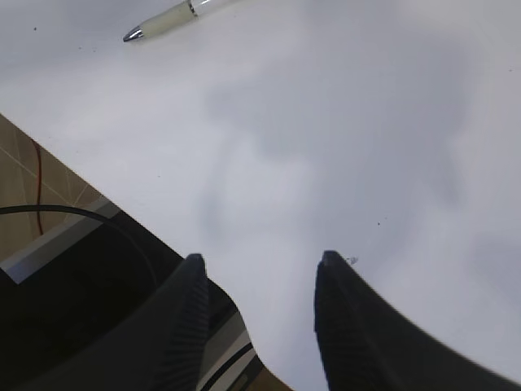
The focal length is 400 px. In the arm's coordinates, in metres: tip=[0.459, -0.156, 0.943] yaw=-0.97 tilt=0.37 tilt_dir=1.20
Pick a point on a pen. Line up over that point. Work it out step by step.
Pen: pixel (143, 30)
Where the gripper would land: (302, 190)
Offset right in the image ≈ -0.113 m
Offset up in the image ≈ 0.109 m
Image right, in the arm's axes = (cos(yaw), sin(yaw)) = (cos(-0.97), sin(-0.97)) = (0.565, -0.825)
Image up, in the arm's axes = (-sin(yaw), cos(yaw)) = (0.825, 0.565)
Move = offset right · image right + offset up · image up = -0.113 · (0.565, -0.825) + 0.109 · (0.825, 0.565) = (0.026, 0.155) m
Goal = tip + move = (0.459, -0.156) + (0.026, 0.155) = (0.485, -0.001) m
Length of the move = √(0.026² + 0.155²) = 0.157 m
Already lined up (within 0.02 m)? 0.157 ≥ 0.02, so no
